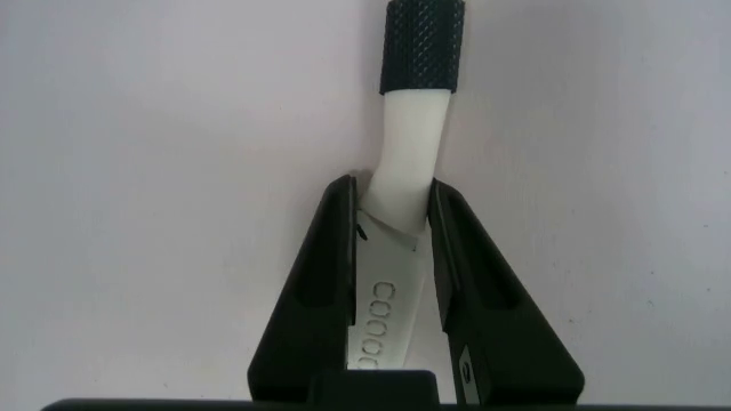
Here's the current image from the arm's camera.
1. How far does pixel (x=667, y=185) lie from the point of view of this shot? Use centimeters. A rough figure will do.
It's 13 cm away.
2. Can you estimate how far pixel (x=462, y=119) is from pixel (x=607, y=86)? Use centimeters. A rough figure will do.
Straight line: 5 cm.
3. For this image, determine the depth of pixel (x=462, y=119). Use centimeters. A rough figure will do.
Estimated at 13 cm.
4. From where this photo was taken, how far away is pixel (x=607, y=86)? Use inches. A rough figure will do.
Approximately 5 in.
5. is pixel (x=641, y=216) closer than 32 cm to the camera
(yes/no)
yes
